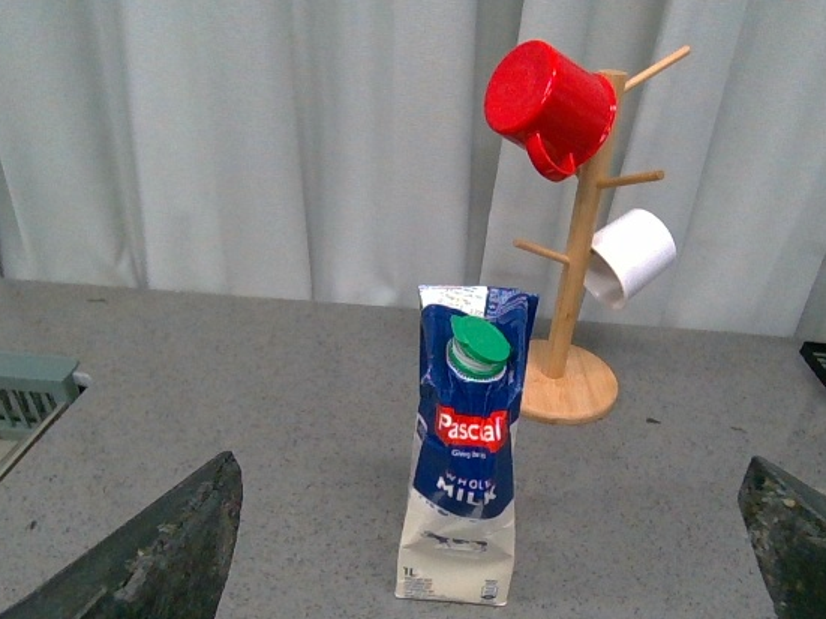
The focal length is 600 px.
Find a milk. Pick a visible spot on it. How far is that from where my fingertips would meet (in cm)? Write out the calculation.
Where the fingertips would meet: at (483, 492), depth ~ 10.2 cm
Milk: at (463, 463), depth ~ 29.8 cm
Forward = object depth - fingertip depth = 29.8 - 10.2 = 19.6 cm
Right of the fingertips ~ 0.7 cm
Down from the fingertips ~ 2.7 cm
Distance = sqrt(forward**2 + right**2 + down**2) = sqrt(19.6**2 + 0.7**2 + 2.7**2) = 19.8 cm
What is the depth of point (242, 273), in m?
0.714
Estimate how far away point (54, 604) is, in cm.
6.5
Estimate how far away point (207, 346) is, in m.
0.631
